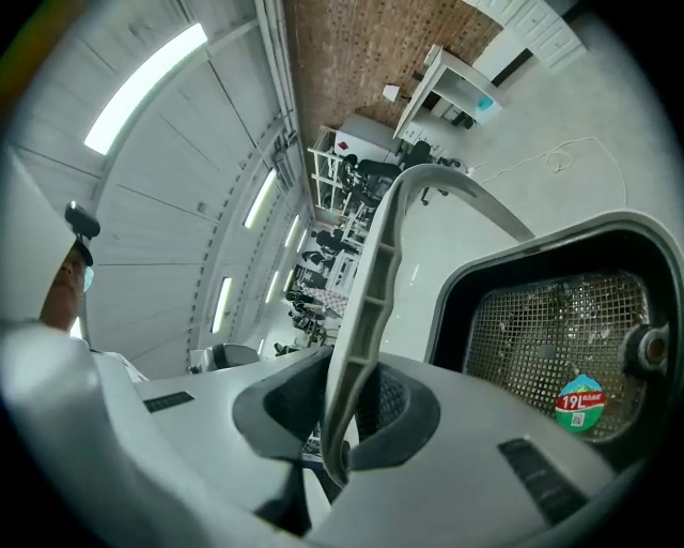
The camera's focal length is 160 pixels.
**Question:** From where this photo was taken, how far away is the spot at <469, 254>? No need to be exact.
**Answer:** 3 feet.

**Question:** The spot at <252, 273> or the spot at <229, 269>, which one's closer?
**Answer:** The spot at <229, 269>.

**Question:** Looking at this photo, what's the depth of the spot at <336, 271>? No need to be exact.
**Answer:** 7 feet.

**Question:** Between the spot at <210, 318> and the spot at <350, 134>, which is at greater depth?
**Answer:** The spot at <210, 318>.

**Question:** How far is the spot at <371, 141> from me, looking through this camera? No need to be exact.
**Answer:** 6 feet.

